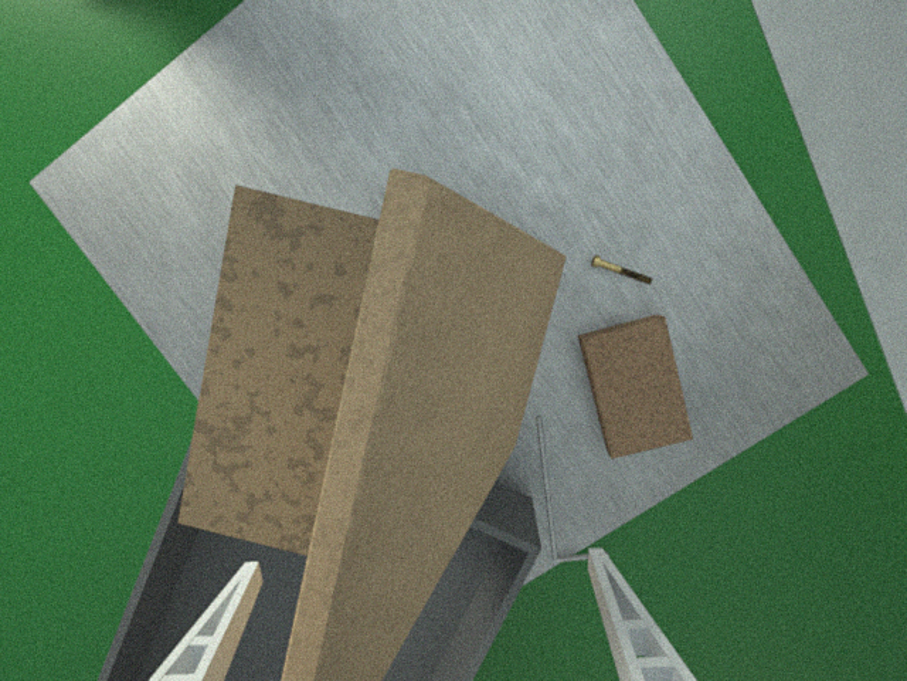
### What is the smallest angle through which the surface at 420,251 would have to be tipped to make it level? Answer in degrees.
76 degrees

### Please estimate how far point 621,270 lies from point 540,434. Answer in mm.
94 mm

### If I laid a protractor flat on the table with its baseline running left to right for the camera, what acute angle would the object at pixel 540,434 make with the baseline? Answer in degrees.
82 degrees

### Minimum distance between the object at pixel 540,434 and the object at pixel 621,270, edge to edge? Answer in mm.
81 mm

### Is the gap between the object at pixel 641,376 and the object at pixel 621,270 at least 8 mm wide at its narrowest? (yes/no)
yes

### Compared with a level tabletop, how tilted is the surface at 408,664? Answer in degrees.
0 degrees

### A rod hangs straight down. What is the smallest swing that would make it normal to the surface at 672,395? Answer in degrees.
0 degrees

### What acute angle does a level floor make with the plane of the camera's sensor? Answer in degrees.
10 degrees

